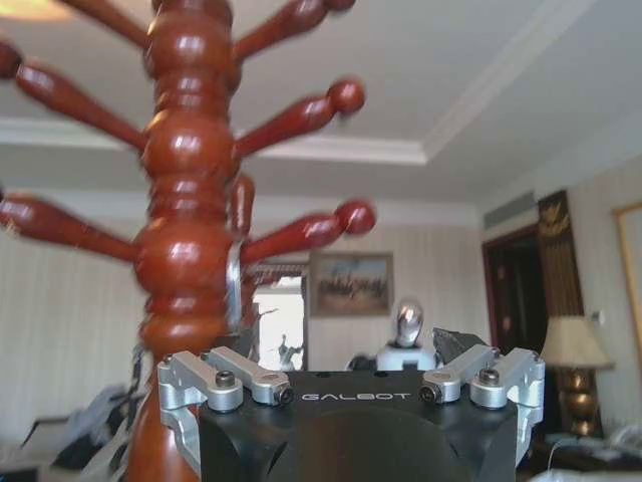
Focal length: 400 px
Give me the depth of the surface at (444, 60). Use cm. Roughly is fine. ~203 cm
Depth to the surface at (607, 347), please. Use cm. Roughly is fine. ~257 cm
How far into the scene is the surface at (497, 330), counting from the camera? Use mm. ~3763 mm
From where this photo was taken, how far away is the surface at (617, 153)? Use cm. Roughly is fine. ~251 cm
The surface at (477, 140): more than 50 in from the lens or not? yes
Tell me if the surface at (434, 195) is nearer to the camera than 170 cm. no
